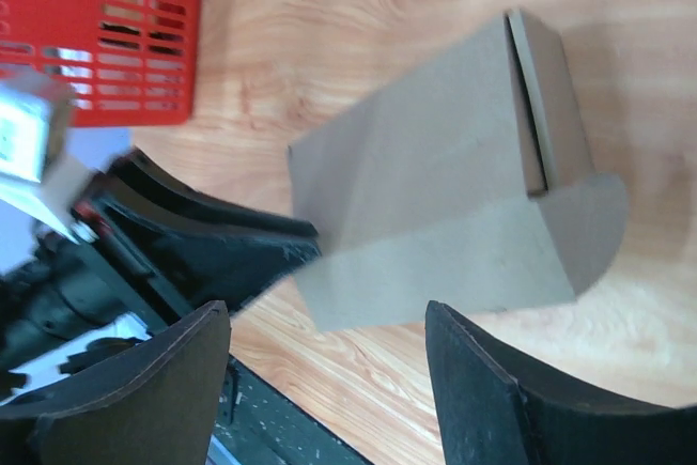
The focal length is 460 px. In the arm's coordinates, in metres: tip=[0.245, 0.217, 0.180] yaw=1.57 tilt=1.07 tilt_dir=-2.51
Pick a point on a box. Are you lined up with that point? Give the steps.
Box: pixel (435, 192)
Going straight down, the gripper lands at: (477, 277)
Offset right in the picture ≈ -0.022 m
Offset up in the picture ≈ 0.040 m
Picture right, in the arm's axes = (cos(yaw), sin(yaw)) = (cos(1.57), sin(1.57)) = (0.001, 1.000)
Picture up, in the arm's axes = (-sin(yaw), cos(yaw)) = (-1.000, 0.001)
Move = offset right × picture right + offset up × picture up = -0.022 × (0.001, 1.000) + 0.040 × (-1.000, 0.001) = (-0.040, -0.022) m
Goal = tip + move = (0.245, 0.217) + (-0.040, -0.022) = (0.205, 0.195) m
Length of the move = √((-0.040)² + (-0.022)²) = 0.046 m
Lined up (within 0.02 m)? 0.046 ≥ 0.02, so no
